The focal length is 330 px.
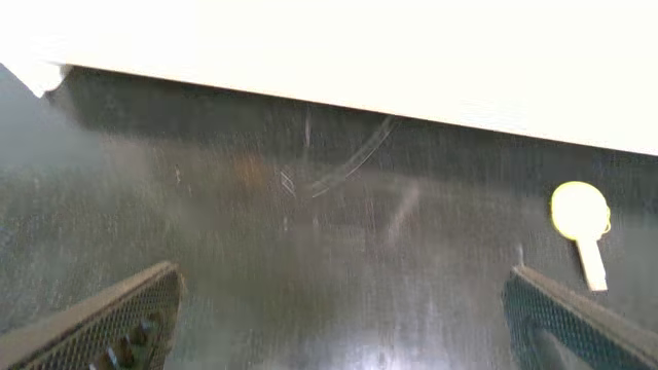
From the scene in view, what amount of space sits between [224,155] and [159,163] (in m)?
0.08

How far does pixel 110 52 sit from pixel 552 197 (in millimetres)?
535

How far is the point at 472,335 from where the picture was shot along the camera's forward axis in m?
0.32

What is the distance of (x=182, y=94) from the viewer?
46.3cm

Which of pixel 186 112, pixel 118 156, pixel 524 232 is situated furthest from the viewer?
pixel 186 112

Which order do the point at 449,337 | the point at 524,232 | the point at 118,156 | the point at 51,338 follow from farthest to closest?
the point at 118,156 > the point at 524,232 > the point at 449,337 > the point at 51,338

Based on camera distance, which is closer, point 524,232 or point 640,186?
point 524,232

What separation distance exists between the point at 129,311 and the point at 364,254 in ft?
0.99

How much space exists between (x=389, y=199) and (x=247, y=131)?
0.20 m

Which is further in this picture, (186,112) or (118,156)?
(186,112)

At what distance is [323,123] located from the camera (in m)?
0.45

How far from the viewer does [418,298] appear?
0.34 metres

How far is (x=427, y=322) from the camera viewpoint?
32.9 centimetres

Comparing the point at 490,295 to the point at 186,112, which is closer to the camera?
the point at 490,295

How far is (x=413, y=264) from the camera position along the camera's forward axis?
1.172ft

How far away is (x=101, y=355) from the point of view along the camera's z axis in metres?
0.07

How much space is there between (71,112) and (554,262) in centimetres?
62.3

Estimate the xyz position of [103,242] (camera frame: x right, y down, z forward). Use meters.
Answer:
(-0.236, 0.061, 0.356)

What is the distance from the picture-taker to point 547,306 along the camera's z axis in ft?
0.26

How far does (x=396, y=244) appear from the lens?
0.37 meters

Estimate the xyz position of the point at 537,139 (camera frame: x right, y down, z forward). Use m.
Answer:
(0.289, -0.062, 0.445)

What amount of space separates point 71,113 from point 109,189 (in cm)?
14.2

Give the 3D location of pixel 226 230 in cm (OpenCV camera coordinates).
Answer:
(-10.5, 5.0, 36.9)
